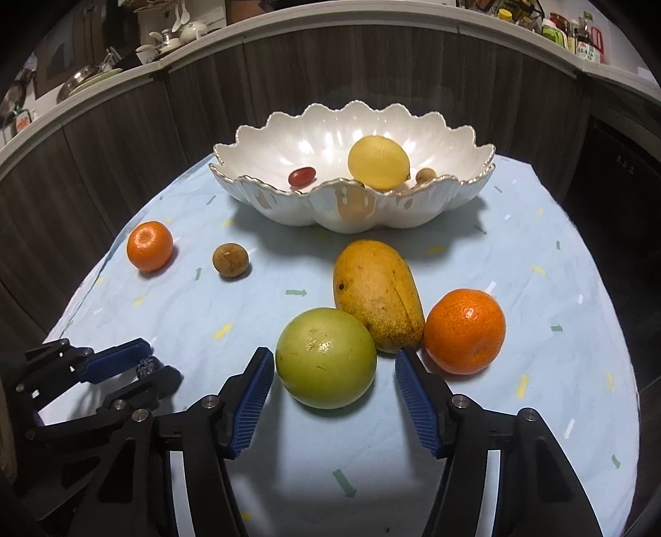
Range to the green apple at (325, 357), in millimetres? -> Roughly 96 millimetres
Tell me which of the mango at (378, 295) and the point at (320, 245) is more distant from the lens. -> The point at (320, 245)
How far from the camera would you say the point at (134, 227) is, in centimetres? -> Roughly 24.5 centimetres
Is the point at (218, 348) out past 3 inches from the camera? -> Yes
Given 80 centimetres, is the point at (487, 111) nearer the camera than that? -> Yes
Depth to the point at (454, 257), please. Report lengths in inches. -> Roughly 7.2 inches
